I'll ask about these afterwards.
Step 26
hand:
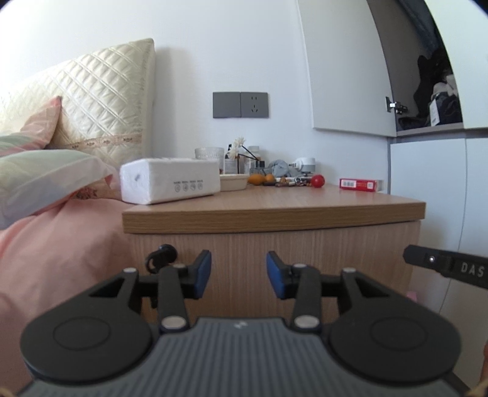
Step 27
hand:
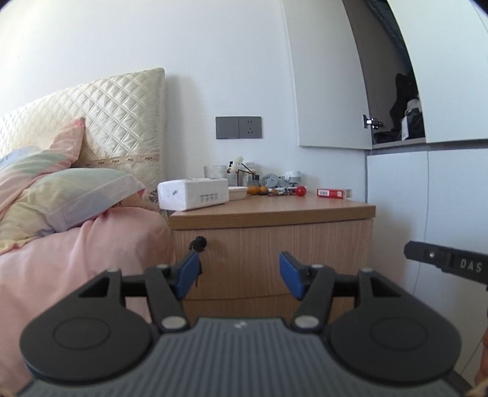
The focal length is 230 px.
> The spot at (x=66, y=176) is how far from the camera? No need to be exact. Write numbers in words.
three hundred fifty-eight millimetres
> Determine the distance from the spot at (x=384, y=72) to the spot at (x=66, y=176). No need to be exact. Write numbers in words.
one thousand three hundred eight millimetres
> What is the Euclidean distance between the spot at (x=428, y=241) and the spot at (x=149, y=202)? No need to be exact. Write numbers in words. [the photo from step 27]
nine hundred twenty-nine millimetres
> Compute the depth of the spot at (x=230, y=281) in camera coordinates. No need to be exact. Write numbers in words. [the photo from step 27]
four hundred twelve millimetres
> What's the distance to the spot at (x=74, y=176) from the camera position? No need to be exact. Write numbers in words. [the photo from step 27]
three hundred seventy-five millimetres
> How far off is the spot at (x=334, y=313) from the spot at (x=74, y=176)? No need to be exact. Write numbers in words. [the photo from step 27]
six hundred forty-four millimetres
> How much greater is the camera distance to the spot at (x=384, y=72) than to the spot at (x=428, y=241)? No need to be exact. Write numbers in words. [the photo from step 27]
two hundred seventy-seven millimetres
